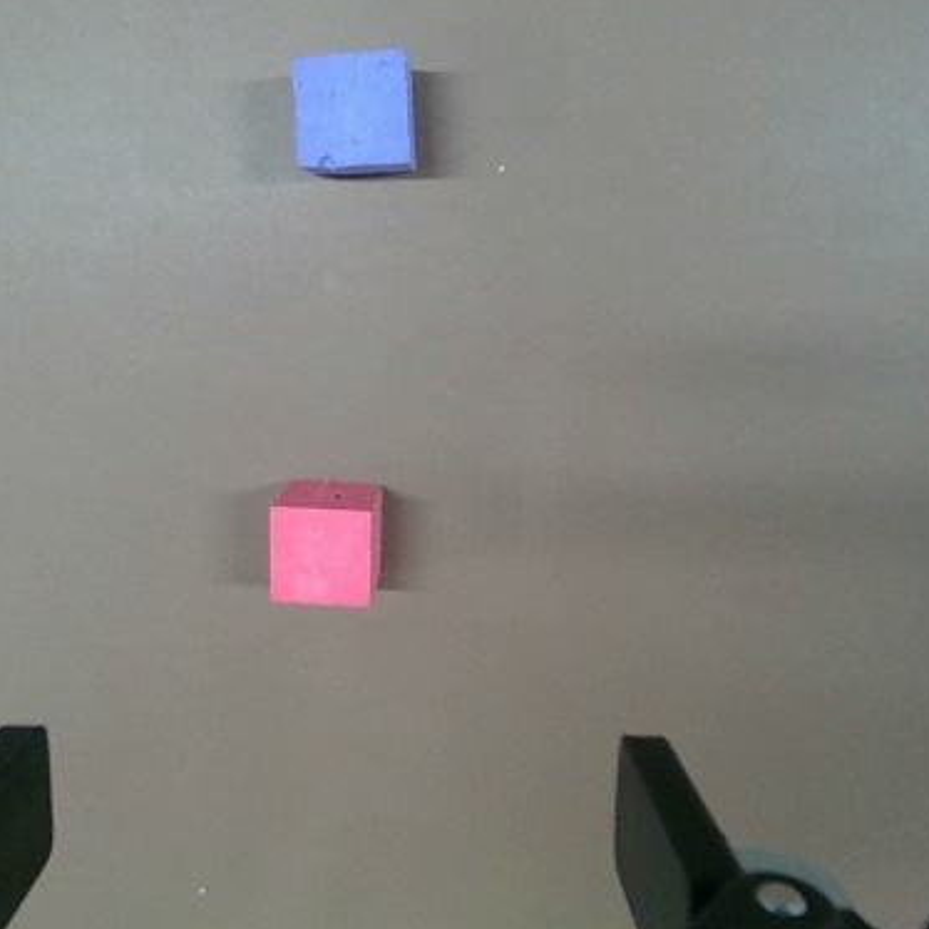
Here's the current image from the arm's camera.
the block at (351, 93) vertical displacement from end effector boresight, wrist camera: 20.8 cm up
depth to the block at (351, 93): 51.1 cm
